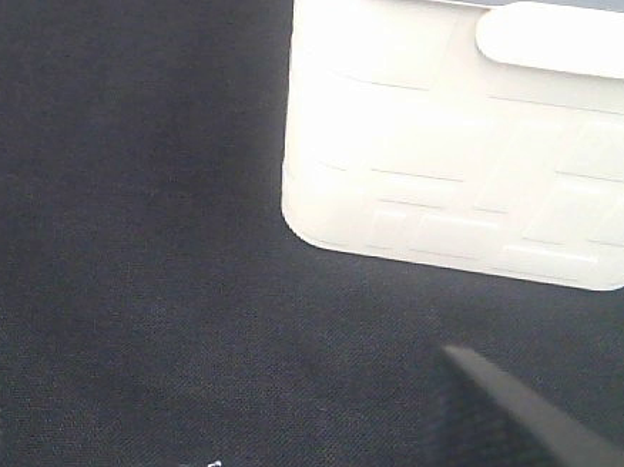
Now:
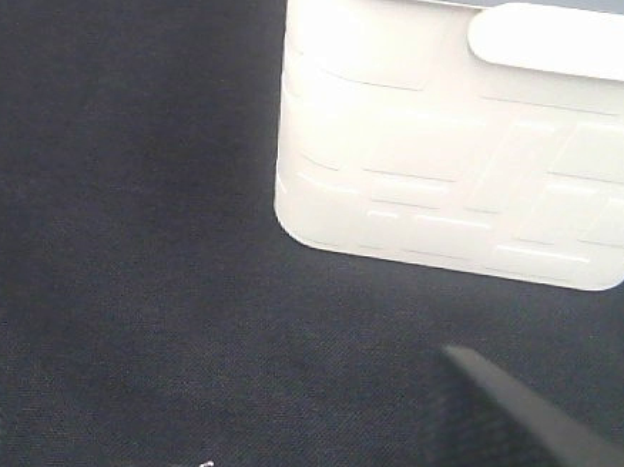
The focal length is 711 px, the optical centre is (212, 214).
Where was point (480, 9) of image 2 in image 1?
[489, 8]
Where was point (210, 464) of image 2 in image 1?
[217, 464]
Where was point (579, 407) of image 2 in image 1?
[588, 408]
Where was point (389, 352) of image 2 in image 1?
[397, 352]
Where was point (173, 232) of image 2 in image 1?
[180, 232]
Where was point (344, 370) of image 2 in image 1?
[351, 370]
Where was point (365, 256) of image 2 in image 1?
[372, 256]
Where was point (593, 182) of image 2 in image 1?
[602, 182]
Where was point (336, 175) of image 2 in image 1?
[344, 175]
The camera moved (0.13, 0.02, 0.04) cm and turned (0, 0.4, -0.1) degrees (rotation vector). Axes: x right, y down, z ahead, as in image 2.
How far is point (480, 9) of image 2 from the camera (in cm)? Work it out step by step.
Same point in image 1: (489, 8)
Lens distortion: small
Corrected for the turn = (489, 8) rotated by (0, -0.4, 0.1) degrees = (484, 9)
Shift in x = 484 - 480 = 4 px, too small to triangulate
Estimated depth ≈ 27.9 cm
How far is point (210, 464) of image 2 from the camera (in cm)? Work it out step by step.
Same point in image 1: (217, 464)
Lens distortion: small
Corrected for the turn = (217, 464) rotated by (0, -0.4, 0.1) degrees = (212, 464)
Shift in x = 212 - 210 = 2 px, too small to triangulate
Estimated depth ≈ 35.1 cm
